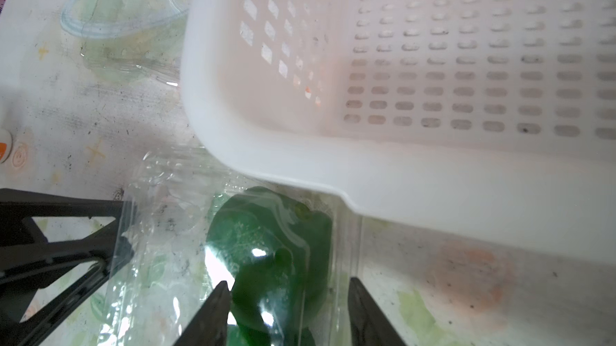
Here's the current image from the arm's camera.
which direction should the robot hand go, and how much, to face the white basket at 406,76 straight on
right 3.1 inches, up 2.5 inches
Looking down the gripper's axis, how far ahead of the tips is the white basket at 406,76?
approx. 3.8 inches
